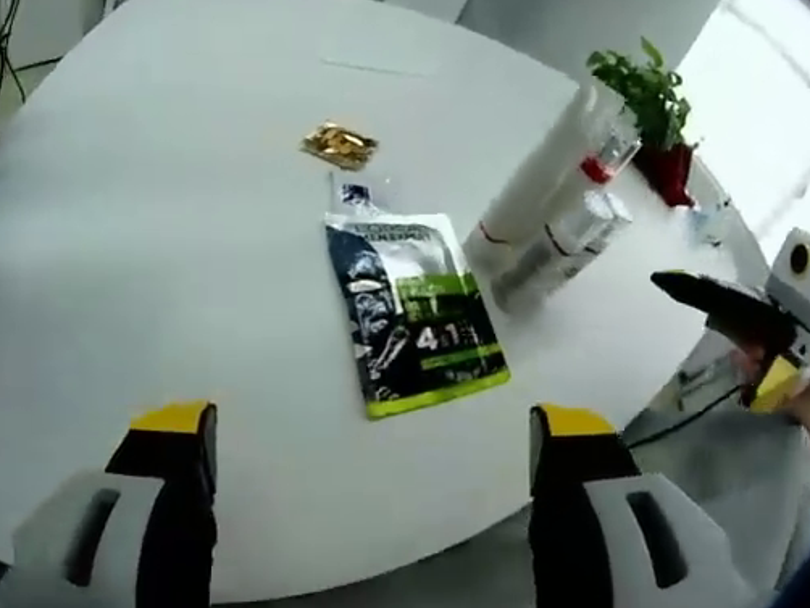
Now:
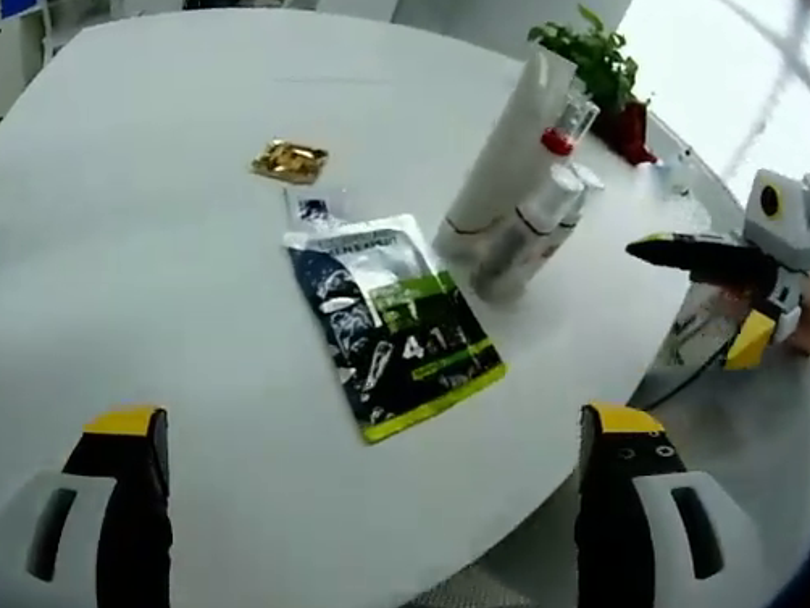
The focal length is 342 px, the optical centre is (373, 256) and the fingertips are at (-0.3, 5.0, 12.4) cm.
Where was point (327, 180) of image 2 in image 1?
[372, 169]
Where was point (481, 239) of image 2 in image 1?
[509, 249]
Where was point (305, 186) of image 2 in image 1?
[351, 171]
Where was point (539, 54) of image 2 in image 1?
[589, 82]
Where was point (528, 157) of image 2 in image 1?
[565, 178]
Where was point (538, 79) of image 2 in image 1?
[585, 106]
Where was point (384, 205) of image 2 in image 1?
[424, 202]
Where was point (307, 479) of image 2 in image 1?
[308, 443]
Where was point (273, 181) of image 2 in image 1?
[321, 161]
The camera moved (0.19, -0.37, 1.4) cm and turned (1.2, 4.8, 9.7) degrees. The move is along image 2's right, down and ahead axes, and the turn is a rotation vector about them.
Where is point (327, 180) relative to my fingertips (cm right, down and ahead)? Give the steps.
Same point in image 1: (372, 169)
Lens distortion: small
Without the rotation = (372, 169) rotated by (-1.2, -4.8, -9.7) degrees = (329, 180)
Disparity in x = 329 − 327 = 2 px, too small to triangulate
Depth by eye ≈ 31.6 cm
Right of the camera ≈ -4.4 cm
Down from the camera ≈ -7.2 cm
From the fingertips = (right, down, depth) − fingertips = (-4.4, -7.2, 31.6) − (-0.3, 5.0, 12.4) = (-4.1, -12.2, 19.2) cm
If I closed now, would that point be between the fingertips? no
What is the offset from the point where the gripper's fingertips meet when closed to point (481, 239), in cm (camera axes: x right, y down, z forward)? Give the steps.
Same point in image 1: (509, 249)
Lens distortion: small
Without the rotation = (509, 249) rotated by (-1.2, -4.8, -9.7) degrees = (474, 236)
Disparity in x = 474 − 481 = -7 px, too small to triangulate
Depth by eye ≈ 26.9 cm
Right of the camera ≈ 8.9 cm
Down from the camera ≈ -1.4 cm
From the fingertips = (right, down, depth) − fingertips = (8.9, -1.4, 26.9) − (-0.3, 5.0, 12.4) = (9.2, -6.4, 14.5) cm
If I closed now, would that point be between the fingertips? no
